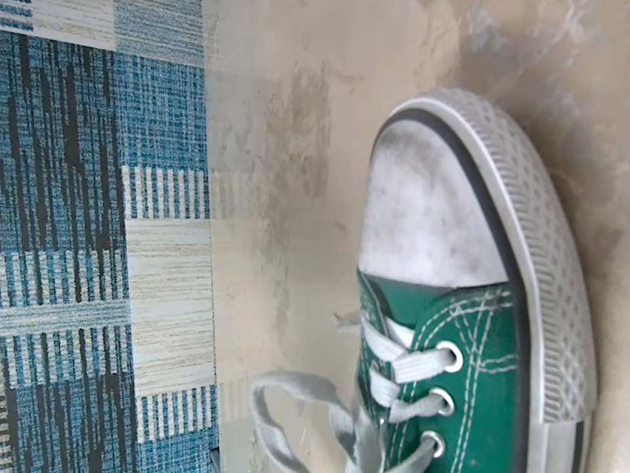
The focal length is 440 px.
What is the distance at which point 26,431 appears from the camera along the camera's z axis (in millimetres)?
706

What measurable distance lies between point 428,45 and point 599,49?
8.7 centimetres

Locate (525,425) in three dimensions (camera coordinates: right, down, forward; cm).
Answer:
(5.7, 4.9, 10.9)

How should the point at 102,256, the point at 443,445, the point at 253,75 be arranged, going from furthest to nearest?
1. the point at 102,256
2. the point at 253,75
3. the point at 443,445

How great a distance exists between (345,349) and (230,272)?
1.071ft

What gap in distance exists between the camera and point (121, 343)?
0.74 meters

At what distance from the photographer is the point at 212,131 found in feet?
2.08

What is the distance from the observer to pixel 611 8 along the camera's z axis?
4.31 inches

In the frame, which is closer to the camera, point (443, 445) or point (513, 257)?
point (513, 257)

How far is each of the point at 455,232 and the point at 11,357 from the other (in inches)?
28.78

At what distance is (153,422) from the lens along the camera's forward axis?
2.486ft

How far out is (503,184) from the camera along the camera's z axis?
0.11 m

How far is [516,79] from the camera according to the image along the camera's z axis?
14.2cm

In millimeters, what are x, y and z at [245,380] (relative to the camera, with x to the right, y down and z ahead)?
(-72, 153, 529)

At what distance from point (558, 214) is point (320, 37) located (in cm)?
22.4

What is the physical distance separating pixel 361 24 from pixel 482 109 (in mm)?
142

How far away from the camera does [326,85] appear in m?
0.29

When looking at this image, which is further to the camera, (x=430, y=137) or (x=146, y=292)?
(x=146, y=292)

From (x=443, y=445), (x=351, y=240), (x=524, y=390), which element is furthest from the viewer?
(x=351, y=240)

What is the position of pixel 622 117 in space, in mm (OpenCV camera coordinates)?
(82, -31, 106)

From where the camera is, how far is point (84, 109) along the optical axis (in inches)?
27.63

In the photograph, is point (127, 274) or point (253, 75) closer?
point (253, 75)

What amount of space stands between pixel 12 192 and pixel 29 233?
5.0 cm
